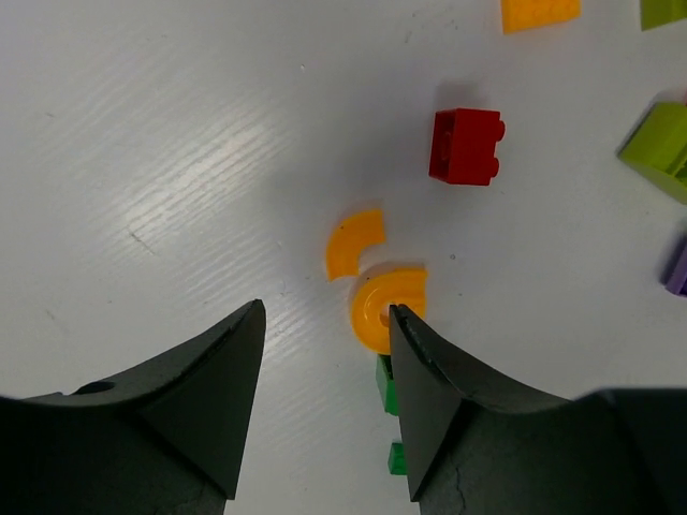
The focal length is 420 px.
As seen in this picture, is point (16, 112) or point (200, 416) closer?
point (200, 416)

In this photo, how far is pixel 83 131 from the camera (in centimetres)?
19.3

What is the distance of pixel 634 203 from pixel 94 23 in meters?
0.277

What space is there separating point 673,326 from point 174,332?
28.8cm

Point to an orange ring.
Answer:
[381, 306]

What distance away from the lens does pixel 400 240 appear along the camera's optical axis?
0.219m

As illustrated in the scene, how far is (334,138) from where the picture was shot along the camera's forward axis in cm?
20.2

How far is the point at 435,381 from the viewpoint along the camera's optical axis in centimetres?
8.1

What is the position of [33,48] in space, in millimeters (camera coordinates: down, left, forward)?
(-92, 135, 182)

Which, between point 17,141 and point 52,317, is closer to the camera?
point 17,141

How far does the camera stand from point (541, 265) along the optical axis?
22.9 centimetres

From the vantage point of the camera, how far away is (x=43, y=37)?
0.593 ft

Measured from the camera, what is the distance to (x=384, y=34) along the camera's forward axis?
190 mm

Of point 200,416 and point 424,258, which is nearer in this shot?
point 200,416

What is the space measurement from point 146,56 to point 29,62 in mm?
51

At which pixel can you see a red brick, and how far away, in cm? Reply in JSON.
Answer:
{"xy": [464, 146], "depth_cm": 17.7}

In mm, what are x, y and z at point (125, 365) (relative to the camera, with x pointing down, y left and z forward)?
(58, 119, 229)

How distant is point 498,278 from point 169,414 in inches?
7.73

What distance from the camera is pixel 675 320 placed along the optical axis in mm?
246
